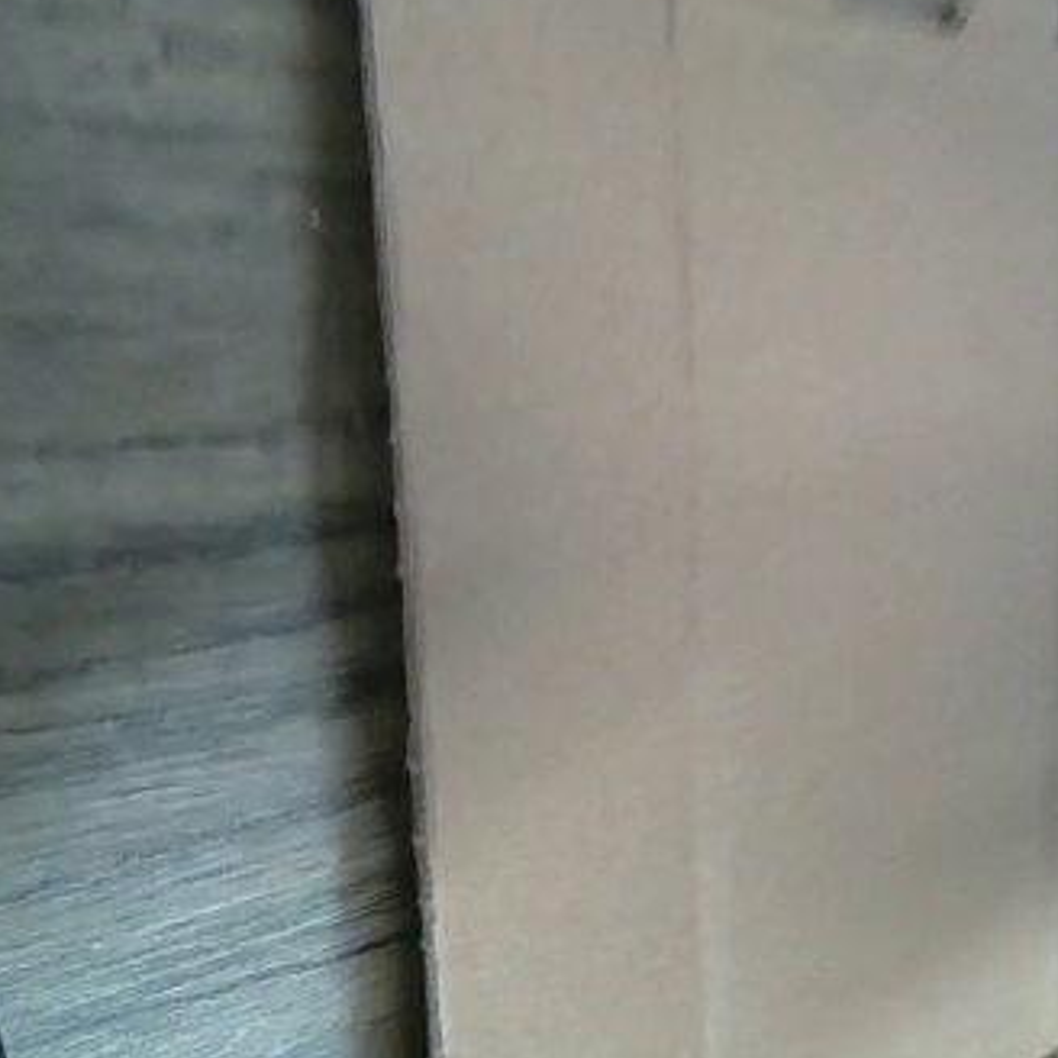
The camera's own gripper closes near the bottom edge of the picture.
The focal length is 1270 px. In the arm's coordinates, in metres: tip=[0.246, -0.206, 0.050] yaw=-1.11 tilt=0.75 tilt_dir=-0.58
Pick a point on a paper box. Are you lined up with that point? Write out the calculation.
Paper box: pixel (853, 604)
Going straight down, the gripper lands at: (272, 889)
Error right in the picture ≈ 0.095 m
Error up in the picture ≈ 0.023 m
Picture right, in the arm's axes = (cos(yaw), sin(yaw)) = (cos(-1.11), sin(-1.11)) = (0.445, -0.896)
Picture up, in the arm's axes = (-sin(yaw), cos(yaw)) = (0.896, 0.445)
Move = error right · picture right + error up · picture up = 0.095 · (0.445, -0.896) + 0.023 · (0.896, 0.445) = (0.063, -0.075) m
Target = tip + move = (0.246, -0.206) + (0.063, -0.075) = (0.309, -0.281) m
Length of the move = √(0.063² + (-0.075)²) = 0.098 m
Lined up (within 0.02 m)? 0.098 ≥ 0.02, so no
